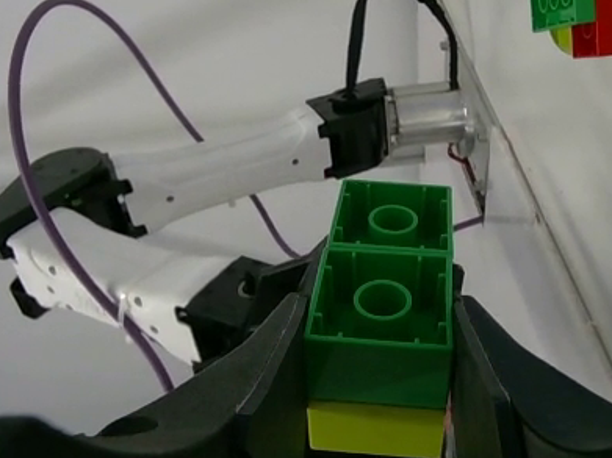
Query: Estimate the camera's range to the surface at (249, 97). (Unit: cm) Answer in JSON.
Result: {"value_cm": 102.1}
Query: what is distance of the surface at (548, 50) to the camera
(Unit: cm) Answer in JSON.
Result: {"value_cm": 38.4}
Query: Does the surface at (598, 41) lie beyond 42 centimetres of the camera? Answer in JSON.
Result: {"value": false}
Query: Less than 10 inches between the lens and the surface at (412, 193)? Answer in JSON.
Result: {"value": true}
